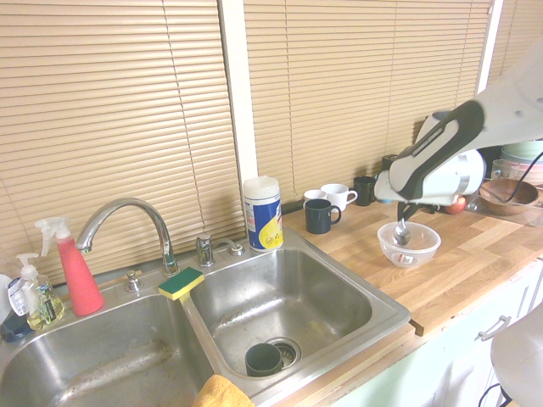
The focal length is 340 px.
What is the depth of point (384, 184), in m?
0.827
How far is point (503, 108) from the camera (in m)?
0.466
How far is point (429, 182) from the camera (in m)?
0.628
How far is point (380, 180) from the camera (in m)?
0.828
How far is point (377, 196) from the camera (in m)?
0.860
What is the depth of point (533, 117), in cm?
44.4
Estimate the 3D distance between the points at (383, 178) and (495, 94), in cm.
35.9
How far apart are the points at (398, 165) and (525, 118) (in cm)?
23.3
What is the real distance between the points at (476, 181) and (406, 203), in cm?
23.9
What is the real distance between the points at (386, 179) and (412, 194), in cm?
17.5
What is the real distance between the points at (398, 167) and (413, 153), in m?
0.047
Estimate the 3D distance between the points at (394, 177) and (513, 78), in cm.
25.7
